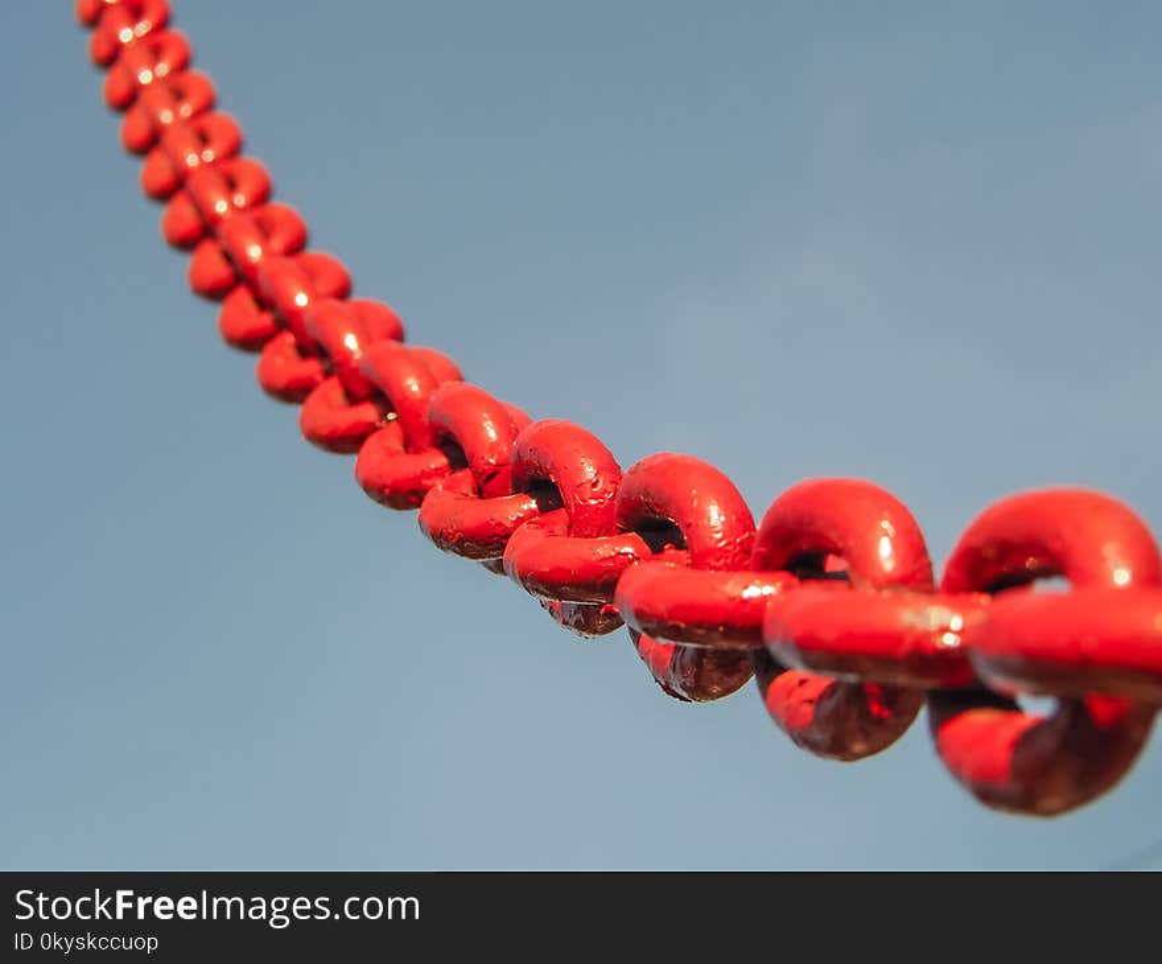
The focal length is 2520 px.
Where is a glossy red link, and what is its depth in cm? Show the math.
Position in the image: (868, 567)
Endpoints: (833, 757), (841, 480)
Size in the image = √((841 − 833)² + (757 − 480)²) = 277 px
Real size ≈ 3.5 cm
Distance = focal length × real size ÷ size in the image = 2520 × 3.5 ÷ 277 = 31.8 cm
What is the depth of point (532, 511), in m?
0.402
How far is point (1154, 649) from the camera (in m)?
0.260
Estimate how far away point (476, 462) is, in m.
0.420
